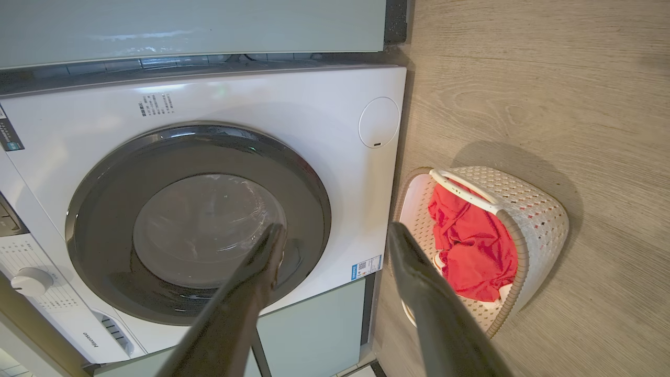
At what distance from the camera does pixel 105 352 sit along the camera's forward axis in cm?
58.0

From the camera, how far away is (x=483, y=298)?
0.445 m

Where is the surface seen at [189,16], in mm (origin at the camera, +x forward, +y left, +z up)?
(391, 221, 263)

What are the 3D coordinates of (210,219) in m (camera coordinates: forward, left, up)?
(0.556, 0.262, -0.071)

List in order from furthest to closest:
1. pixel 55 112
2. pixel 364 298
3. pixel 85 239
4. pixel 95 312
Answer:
pixel 364 298
pixel 95 312
pixel 85 239
pixel 55 112

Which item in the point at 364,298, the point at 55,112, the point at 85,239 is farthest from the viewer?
the point at 364,298

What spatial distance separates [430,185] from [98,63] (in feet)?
1.899

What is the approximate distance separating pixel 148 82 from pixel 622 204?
0.671 m

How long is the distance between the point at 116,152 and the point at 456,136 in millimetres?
596

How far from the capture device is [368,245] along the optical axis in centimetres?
76.6

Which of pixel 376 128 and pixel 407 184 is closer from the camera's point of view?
pixel 407 184

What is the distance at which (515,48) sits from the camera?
14.87 inches

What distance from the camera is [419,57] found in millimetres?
569

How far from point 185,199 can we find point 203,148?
13.8 centimetres

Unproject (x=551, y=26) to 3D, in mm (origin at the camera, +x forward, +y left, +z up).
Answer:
(329, -292, 213)

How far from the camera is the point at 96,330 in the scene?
544 millimetres

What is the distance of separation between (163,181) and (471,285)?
1.886 ft

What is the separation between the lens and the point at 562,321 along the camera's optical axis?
1.239ft

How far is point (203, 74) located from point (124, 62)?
123 mm

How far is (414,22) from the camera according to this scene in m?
0.561

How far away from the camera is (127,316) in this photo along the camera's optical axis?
557 mm

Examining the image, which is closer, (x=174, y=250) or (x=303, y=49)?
(x=303, y=49)

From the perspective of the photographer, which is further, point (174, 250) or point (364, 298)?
point (364, 298)
